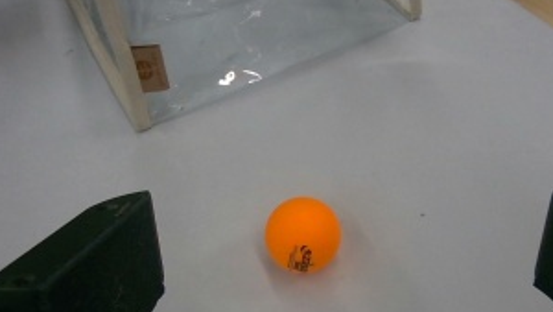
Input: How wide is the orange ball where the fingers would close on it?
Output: 3.8 cm
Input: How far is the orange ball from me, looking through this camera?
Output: 19.6 cm
